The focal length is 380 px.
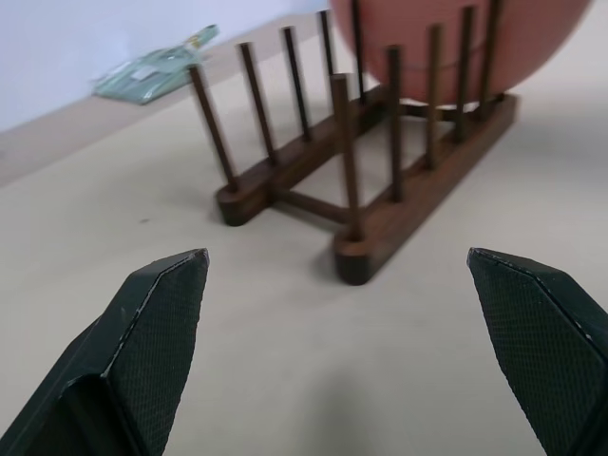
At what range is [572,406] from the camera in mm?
63

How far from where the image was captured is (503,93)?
0.275 meters

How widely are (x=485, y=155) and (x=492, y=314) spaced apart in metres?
0.191

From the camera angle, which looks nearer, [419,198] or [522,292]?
[522,292]

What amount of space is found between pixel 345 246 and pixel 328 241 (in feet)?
0.103

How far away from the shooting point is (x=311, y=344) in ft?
0.510

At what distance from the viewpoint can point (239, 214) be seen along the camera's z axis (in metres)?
0.236

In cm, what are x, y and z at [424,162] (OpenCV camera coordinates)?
(7.3, -4.0, 22.8)

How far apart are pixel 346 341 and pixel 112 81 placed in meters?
0.565

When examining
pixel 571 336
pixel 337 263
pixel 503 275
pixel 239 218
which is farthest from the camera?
pixel 239 218

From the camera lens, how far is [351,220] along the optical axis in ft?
0.580

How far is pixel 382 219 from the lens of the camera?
0.193m

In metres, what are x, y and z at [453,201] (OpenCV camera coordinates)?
(0.088, -0.016, 0.220)

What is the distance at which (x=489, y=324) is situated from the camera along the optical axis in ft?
0.306

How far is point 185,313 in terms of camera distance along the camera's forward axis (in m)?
0.086

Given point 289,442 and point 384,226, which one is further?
point 384,226

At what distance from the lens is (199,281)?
9.8 centimetres

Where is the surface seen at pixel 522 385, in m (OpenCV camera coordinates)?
(0.046, 0.033, 0.078)

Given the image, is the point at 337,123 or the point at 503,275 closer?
the point at 503,275

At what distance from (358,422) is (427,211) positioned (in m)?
0.124

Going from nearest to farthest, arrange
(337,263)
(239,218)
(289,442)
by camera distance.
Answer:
1. (289,442)
2. (337,263)
3. (239,218)

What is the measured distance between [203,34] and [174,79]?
0.415ft

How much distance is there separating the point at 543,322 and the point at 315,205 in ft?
0.520
